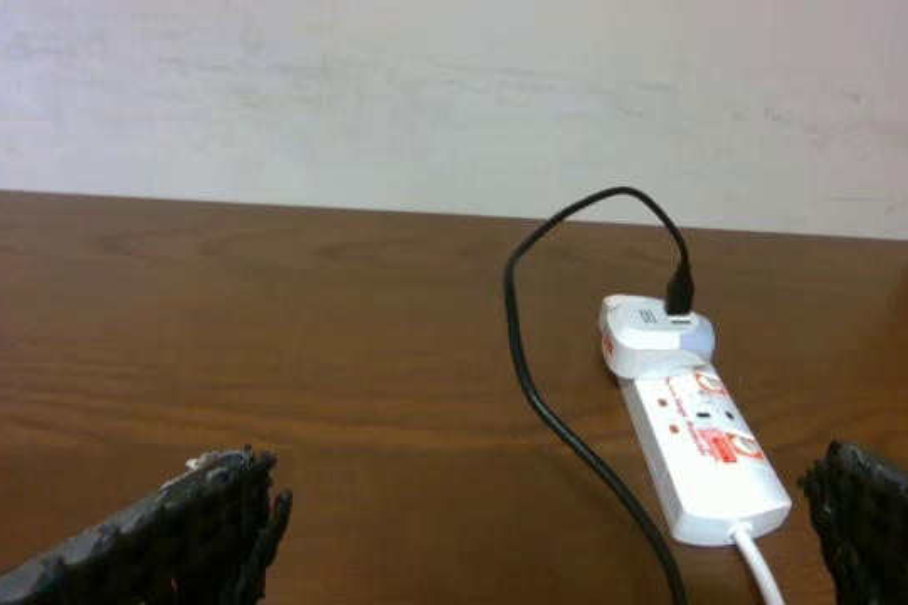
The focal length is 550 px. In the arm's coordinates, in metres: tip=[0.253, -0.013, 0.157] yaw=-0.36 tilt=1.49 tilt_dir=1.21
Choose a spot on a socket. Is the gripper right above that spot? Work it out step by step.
Socket: at (702, 446)
Going straight down, the gripper lands: below the picture
Error right in the picture ~ 0.103 m
Error up in the picture ~ 0.158 m
Picture right, in the arm's axes = (cos(yaw), sin(yaw)) = (cos(-0.36), sin(-0.36)) = (0.936, -0.352)
Picture up, in the arm's axes = (-sin(yaw), cos(yaw)) = (0.352, 0.936)
Move = error right * picture right + error up * picture up = 0.103 * (0.936, -0.352) + 0.158 * (0.352, 0.936) = (0.152, 0.112) m
New position = tip + move = (0.253, -0.013) + (0.152, 0.112) = (0.405, 0.099) m
Distance to move = sqrt(0.152**2 + 0.112**2) = 0.189 m
Lined up (within 0.02 m)? 0.189 >= 0.02, so no
